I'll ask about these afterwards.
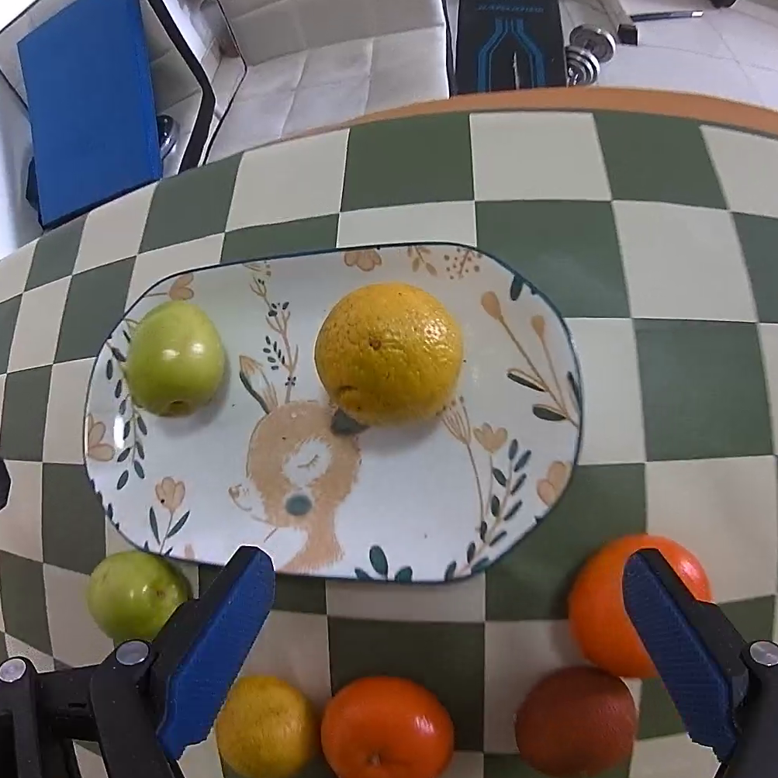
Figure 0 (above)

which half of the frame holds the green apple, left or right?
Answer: left
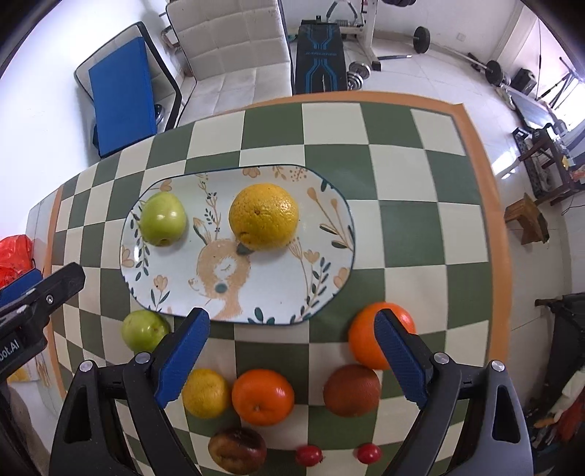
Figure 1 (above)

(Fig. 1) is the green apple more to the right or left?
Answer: left
